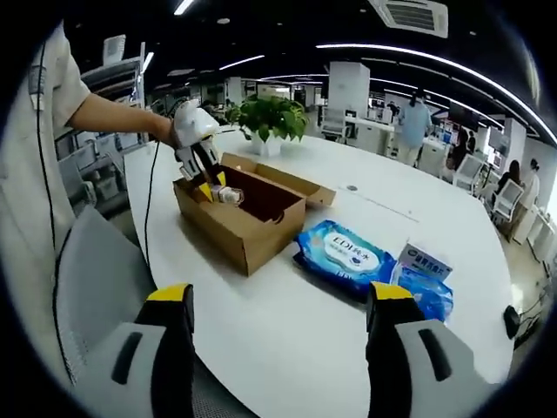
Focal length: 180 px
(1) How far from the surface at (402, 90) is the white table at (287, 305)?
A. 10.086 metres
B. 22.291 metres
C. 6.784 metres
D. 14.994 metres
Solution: C
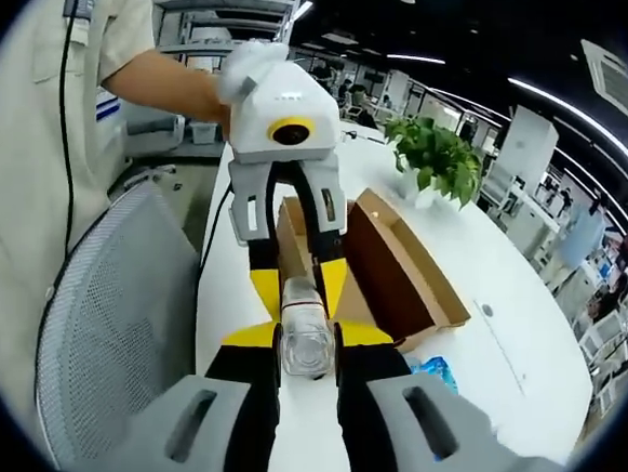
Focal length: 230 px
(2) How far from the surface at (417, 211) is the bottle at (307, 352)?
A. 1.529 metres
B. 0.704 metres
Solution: B
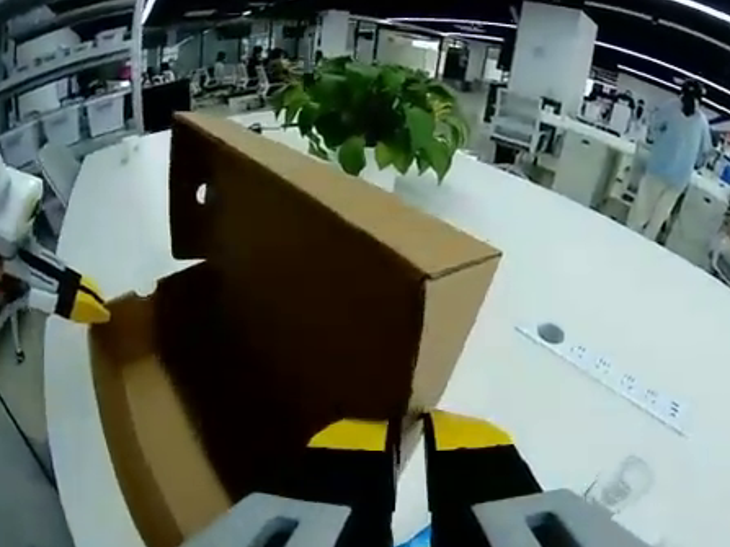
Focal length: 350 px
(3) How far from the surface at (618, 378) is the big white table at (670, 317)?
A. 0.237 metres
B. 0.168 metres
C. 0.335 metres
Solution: A
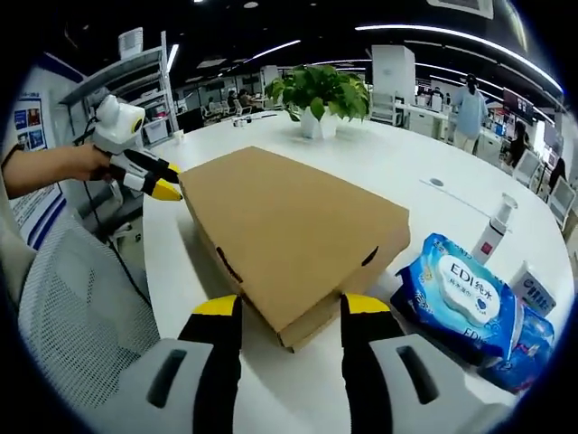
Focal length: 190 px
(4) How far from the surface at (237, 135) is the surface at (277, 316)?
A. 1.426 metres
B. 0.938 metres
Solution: B
